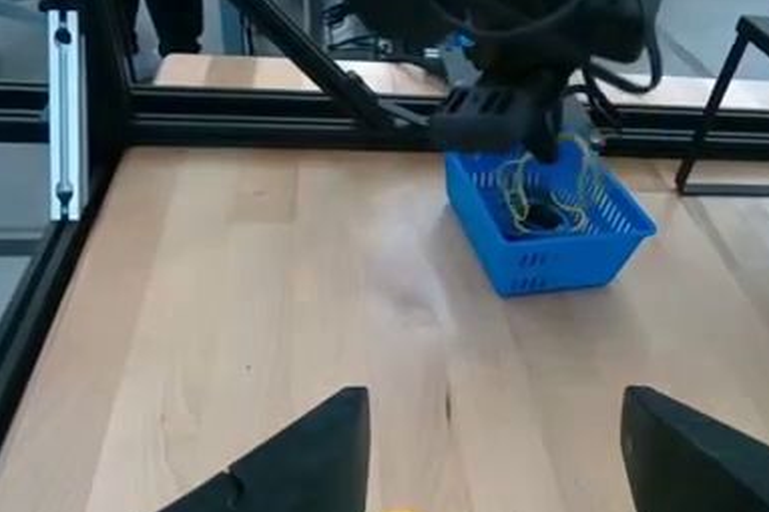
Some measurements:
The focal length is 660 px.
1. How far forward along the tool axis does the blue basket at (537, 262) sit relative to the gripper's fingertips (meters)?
0.315 m.
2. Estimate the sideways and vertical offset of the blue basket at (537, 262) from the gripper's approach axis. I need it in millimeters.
Right: 50 mm and down: 69 mm.
